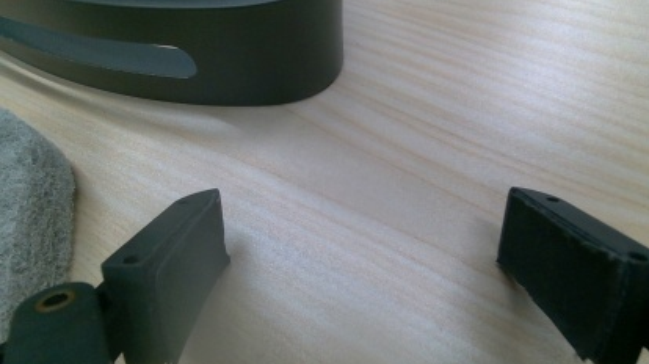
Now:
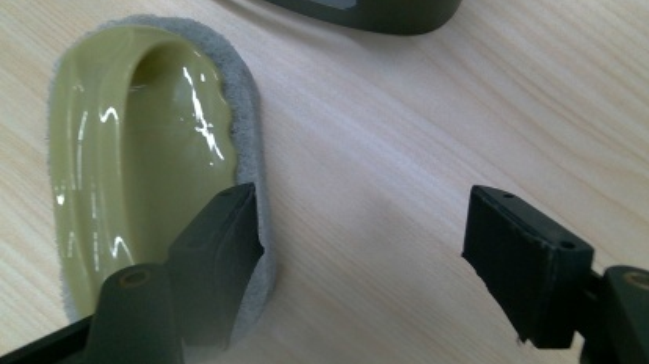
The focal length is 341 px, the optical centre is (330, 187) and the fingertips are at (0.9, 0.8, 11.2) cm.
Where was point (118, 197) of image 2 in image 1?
out of view
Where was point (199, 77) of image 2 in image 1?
out of view
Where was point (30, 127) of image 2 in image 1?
out of view
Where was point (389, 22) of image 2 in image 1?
[253, 91]
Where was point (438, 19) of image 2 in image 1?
[310, 78]
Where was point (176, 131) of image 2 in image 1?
out of view
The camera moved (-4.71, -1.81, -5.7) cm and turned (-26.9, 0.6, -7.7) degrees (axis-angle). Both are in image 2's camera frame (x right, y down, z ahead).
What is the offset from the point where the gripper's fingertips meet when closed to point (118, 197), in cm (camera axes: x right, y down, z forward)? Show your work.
Match in image 1: out of view, so can't triangulate
Depth ≈ 10.0 cm
Right of the camera = (x - centre x) * depth / focal length = (118 - 330) * 10.0 / 341 = -6.2 cm
Down from the camera = (y - centre y) * depth / focal length = (197 - 187) * 10.0 / 341 = 0.3 cm
Offset = (right, down, depth) - fingertips = (-6.2, 0.3, 10.0) - (0.9, 0.8, 11.2) = (-7.1, -0.5, -1.2) cm
Between the fingers? no
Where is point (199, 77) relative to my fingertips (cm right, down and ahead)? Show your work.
Match in image 1: out of view, so can't triangulate
Depth ≈ 12.3 cm
Right of the camera = (x - centre x) * depth / focal length = (199 - 330) * 12.3 / 341 = -4.7 cm
Down from the camera = (y - centre y) * depth / focal length = (77 - 187) * 12.3 / 341 = -4.0 cm
Offset = (right, down, depth) - fingertips = (-4.7, -4.0, 12.3) - (0.9, 0.8, 11.2) = (-5.6, -4.8, 1.1) cm
Between the fingers? no
